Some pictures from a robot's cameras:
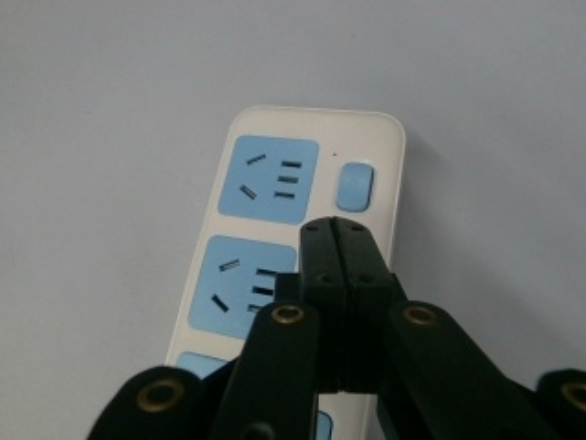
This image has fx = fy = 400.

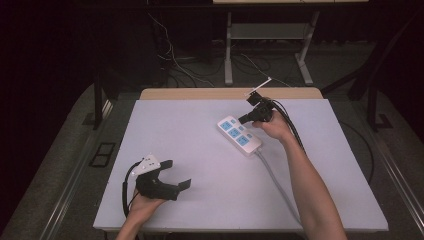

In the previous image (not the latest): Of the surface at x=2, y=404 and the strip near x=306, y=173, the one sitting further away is the surface at x=2, y=404.
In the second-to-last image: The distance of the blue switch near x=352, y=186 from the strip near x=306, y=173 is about 0.7 inches.
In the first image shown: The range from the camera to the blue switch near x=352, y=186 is 5.6 inches.
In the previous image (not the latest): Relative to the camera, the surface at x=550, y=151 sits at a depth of 6.4 inches.
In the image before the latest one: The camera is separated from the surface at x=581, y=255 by 5.8 inches.
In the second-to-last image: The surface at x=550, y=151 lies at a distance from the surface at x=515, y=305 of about 2.6 inches.
